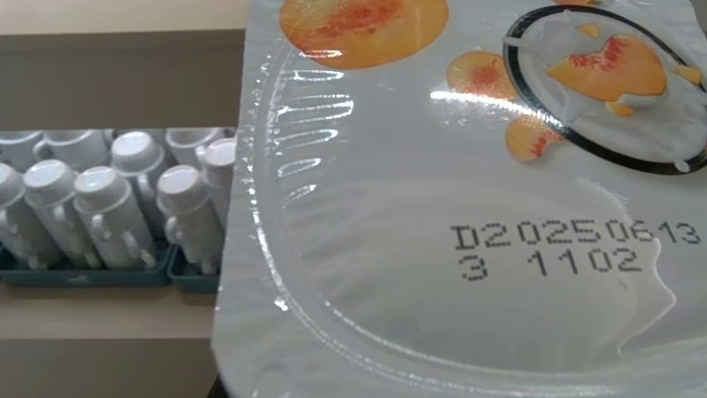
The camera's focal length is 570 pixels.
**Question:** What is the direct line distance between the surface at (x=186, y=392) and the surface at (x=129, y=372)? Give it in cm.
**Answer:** 9.8 centimeters

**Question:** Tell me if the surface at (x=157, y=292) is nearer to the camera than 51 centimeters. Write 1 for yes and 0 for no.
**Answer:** 0

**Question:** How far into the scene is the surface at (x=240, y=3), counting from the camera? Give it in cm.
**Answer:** 45.6 centimeters

